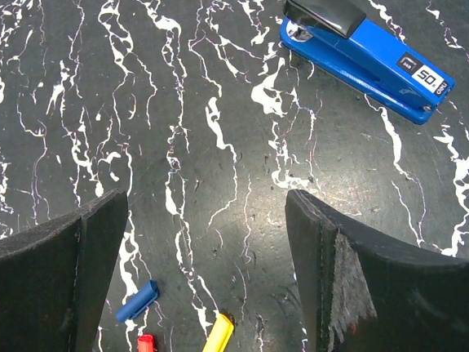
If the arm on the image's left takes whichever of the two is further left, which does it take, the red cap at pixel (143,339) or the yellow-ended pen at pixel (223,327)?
the red cap
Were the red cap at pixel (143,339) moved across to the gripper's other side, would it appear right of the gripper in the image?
yes
